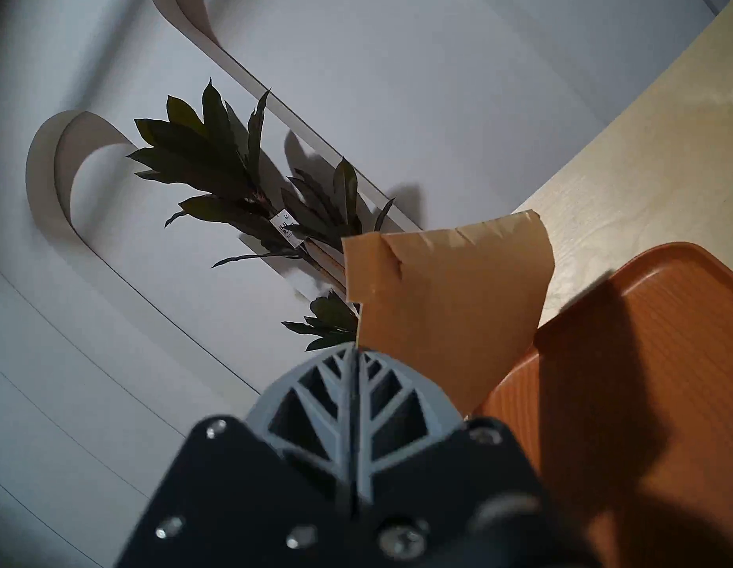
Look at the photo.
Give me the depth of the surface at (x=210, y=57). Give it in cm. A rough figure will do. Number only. 123
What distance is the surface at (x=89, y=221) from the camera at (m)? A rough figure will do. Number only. 1.79
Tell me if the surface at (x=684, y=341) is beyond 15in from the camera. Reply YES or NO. NO
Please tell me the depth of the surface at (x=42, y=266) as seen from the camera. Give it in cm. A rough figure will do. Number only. 171
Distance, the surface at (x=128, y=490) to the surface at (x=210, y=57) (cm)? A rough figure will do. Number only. 186
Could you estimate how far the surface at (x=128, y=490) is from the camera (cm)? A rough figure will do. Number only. 161
